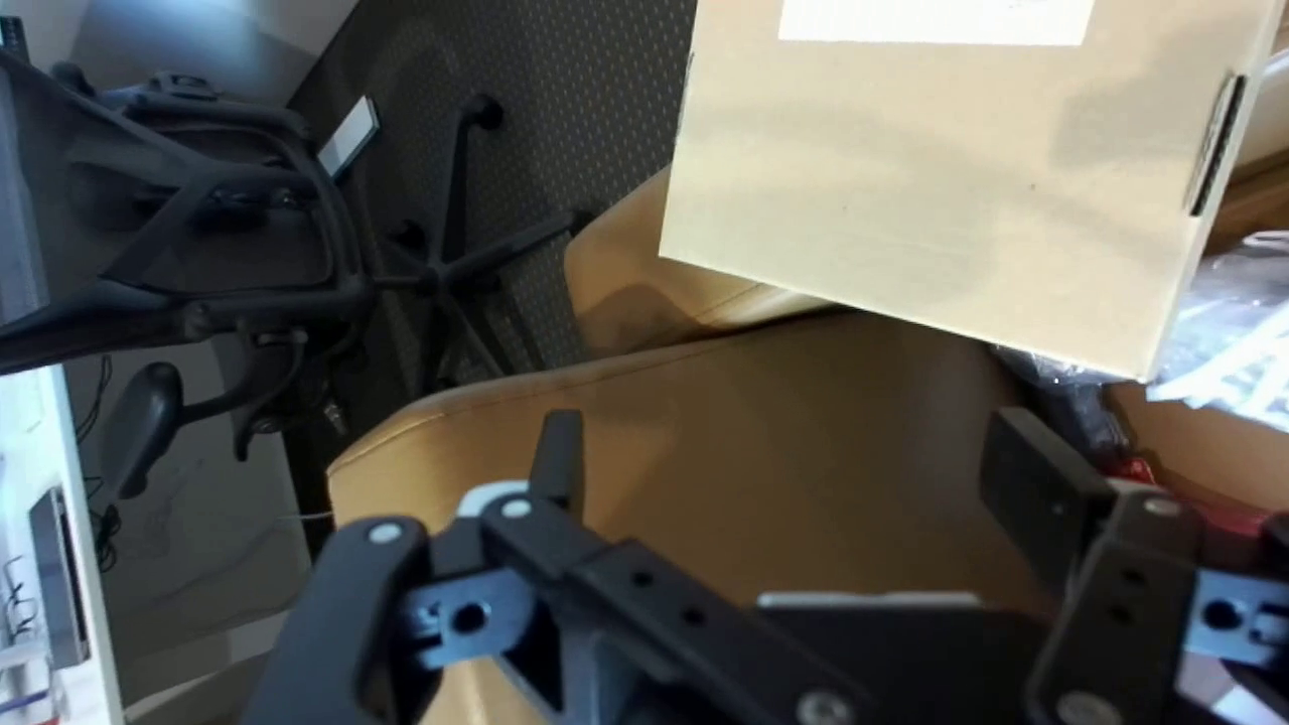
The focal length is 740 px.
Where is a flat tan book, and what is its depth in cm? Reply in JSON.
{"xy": [936, 190], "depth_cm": 30.0}
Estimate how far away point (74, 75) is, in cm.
104.9
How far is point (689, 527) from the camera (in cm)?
36.0
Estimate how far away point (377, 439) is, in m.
0.367
